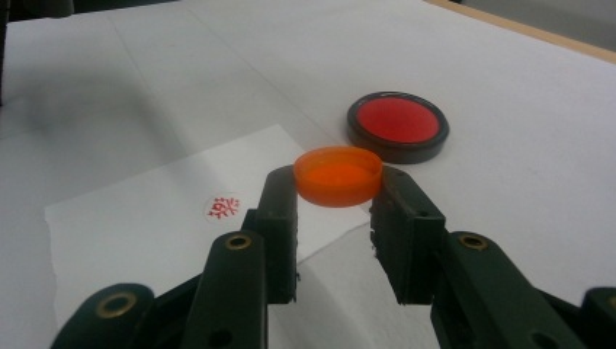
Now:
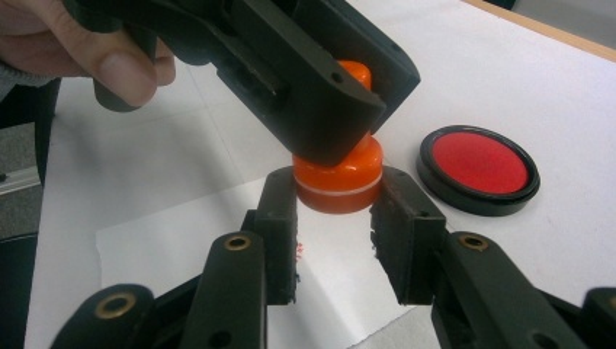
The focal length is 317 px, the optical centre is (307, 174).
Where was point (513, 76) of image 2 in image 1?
[437, 51]
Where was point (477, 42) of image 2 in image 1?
[407, 25]
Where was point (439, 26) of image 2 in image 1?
[373, 13]
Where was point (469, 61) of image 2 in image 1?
[399, 41]
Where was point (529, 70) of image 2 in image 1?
[451, 45]
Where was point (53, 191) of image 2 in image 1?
[0, 180]
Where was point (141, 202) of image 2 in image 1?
[90, 182]
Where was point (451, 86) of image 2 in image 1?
[381, 63]
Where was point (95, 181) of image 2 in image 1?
[43, 168]
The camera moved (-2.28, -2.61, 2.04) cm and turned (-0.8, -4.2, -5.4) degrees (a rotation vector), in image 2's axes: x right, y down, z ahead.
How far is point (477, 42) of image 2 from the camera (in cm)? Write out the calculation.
In image 1: (407, 25)
Lens distortion: small
With the camera's turn undone = (407, 25) rotated by (0.8, 4.2, 5.4) degrees = (448, 27)
Parallax in x = 448 - 477 = -29 px
Pixels from centre = 448 - 307 = 141 px
Depth = (focal length * move right - pixels from centre * move ahead) / parallax = (317 * (-2.28) - 141 * 2.04) / (-29) = (-722.76 - 287.64) / (-29) = -1010.4 / (-29) = 34.8 cm
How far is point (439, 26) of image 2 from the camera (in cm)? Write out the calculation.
In image 1: (373, 13)
Lens distortion: small
With the camera's turn undone = (373, 13) rotated by (0.8, 4.2, 5.4) degrees = (414, 12)
Parallax in x = 414 - 439 = -25 px
Pixels from centre = 414 - 307 = 107 px
Depth = (focal length * move right - pixels from centre * move ahead) / parallax = (317 * (-2.28) - 107 * 2.04) / (-25) = (-722.76 - 218.28) / (-25) = -941.04 / (-25) = 37.6 cm
